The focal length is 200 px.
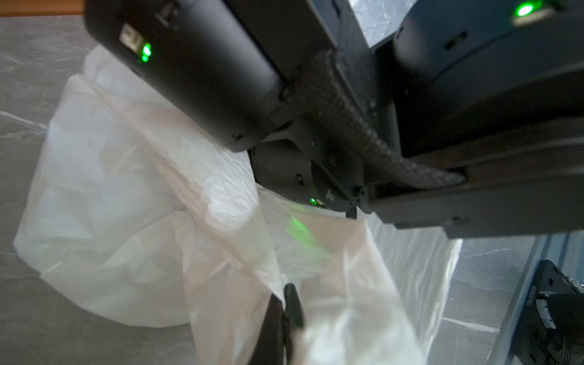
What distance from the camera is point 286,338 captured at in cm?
7.0

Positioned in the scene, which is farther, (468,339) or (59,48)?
(59,48)

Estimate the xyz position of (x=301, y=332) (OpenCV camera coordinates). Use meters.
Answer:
(0.005, 0.049, 0.070)

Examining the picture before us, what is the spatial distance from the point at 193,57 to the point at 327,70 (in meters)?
0.04

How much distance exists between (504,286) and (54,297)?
55.3 centimetres

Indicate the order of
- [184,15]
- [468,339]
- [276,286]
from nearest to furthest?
[184,15]
[276,286]
[468,339]

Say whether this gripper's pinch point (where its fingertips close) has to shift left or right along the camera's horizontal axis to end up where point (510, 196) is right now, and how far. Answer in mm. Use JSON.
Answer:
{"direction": "right", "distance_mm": 57}

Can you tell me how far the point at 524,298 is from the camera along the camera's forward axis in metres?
0.31

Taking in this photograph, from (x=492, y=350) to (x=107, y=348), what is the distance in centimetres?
43.1

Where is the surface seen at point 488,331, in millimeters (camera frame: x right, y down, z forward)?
(271, 190, 273)

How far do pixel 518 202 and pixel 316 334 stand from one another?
0.08 metres

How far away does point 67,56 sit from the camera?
290mm

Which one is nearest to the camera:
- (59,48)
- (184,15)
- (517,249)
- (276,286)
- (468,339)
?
(184,15)

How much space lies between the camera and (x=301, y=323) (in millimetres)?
73

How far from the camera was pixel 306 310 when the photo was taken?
0.09 metres

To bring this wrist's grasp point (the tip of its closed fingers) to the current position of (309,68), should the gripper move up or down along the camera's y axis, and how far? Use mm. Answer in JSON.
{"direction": "up", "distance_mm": 80}

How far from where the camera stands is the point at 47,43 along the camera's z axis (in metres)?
0.29

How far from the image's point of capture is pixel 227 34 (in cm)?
5.5

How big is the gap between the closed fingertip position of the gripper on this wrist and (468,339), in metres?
0.32

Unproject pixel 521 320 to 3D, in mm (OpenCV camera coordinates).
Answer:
(340, 190, 294)

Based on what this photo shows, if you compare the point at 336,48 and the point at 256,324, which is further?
the point at 256,324

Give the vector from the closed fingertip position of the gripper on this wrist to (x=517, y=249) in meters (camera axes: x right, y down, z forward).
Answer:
(0.404, 0.065, 0.261)

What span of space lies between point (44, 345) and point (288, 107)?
0.846 feet

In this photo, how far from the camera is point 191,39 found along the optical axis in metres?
0.05

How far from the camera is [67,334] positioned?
167 millimetres

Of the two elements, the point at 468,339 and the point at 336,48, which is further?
the point at 468,339
